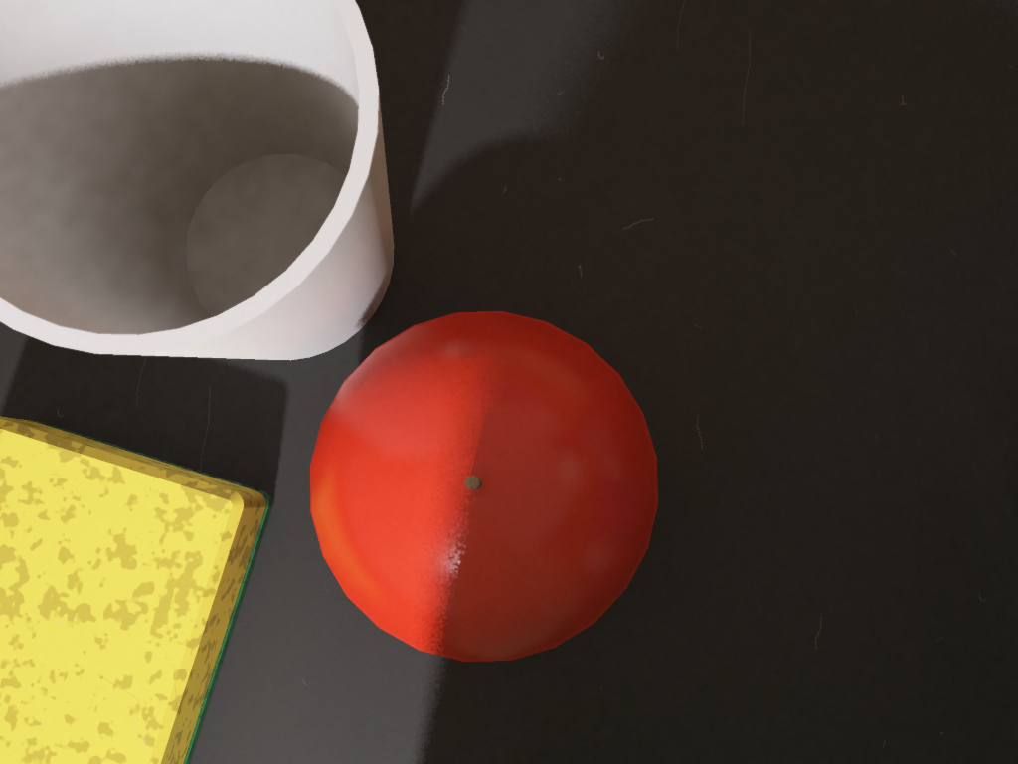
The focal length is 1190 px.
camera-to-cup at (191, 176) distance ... 28 cm.
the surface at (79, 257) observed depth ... 23 cm.
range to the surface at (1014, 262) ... 29 cm.
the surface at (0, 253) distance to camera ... 20 cm.
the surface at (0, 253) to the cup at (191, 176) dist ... 9 cm.
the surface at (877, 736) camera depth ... 28 cm.
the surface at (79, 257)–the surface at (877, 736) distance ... 21 cm.
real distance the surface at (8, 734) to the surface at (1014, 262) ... 26 cm.
